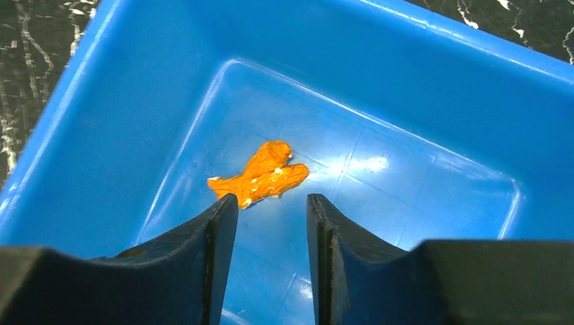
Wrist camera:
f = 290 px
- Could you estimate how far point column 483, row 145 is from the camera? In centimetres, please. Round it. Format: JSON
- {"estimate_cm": 26}
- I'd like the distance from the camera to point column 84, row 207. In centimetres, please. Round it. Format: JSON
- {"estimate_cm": 23}
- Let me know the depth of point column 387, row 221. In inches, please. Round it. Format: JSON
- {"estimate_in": 11}
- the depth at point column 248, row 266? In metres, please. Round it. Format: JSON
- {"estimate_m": 0.29}
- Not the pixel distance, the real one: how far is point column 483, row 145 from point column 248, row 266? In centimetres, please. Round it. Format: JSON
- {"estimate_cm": 24}
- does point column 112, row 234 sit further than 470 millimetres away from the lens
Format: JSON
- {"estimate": false}
